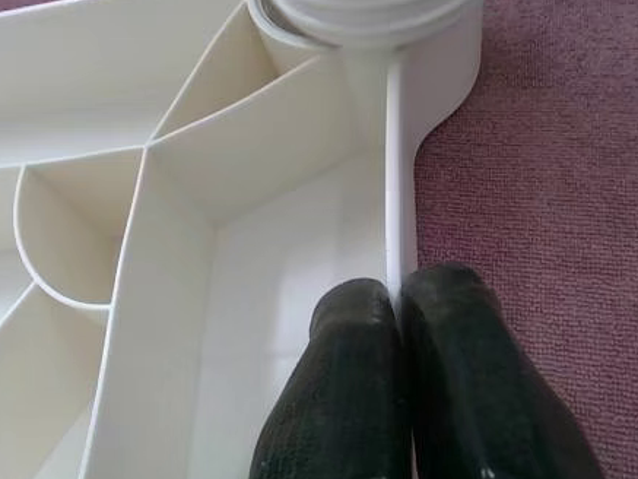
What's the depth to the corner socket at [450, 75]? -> The camera is separated from the corner socket at [450, 75] by 0.145 m.
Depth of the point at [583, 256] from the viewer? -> In camera coordinates, the point at [583, 256] has a depth of 0.131 m.
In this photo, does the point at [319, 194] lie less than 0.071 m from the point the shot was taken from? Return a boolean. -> false
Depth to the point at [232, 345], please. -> From where the picture was taken, the point at [232, 345] is about 0.150 m away.
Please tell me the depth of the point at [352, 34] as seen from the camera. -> The camera is separated from the point at [352, 34] by 0.124 m.
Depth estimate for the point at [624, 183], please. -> Along the camera's viewing axis, the point at [624, 183] is 0.137 m out.
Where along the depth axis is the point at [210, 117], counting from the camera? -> The distance from the camera to the point at [210, 117] is 0.146 m.
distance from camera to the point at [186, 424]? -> The camera is separated from the point at [186, 424] by 0.139 m.
